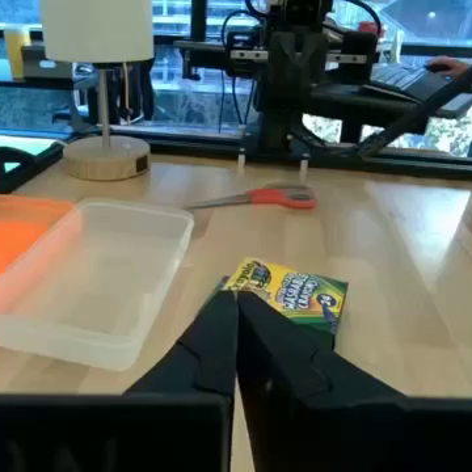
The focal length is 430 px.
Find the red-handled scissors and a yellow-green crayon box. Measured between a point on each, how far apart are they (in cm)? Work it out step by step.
Red-handled scissors: at (291, 196), depth ≈ 59.7 cm
Yellow-green crayon box: at (306, 295), depth ≈ 35.5 cm
Offset across the image ≈ 11.6 cm
Depth offset = 59.7 - 35.5 = 24.2 cm
Straight-line distance = sqrt(offset across the image^2 + depth offset^2) = sqrt(11.6^2 + 24.2^2) = 26.8 cm
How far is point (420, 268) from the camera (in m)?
0.455
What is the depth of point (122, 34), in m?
0.575
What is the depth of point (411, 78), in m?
1.038
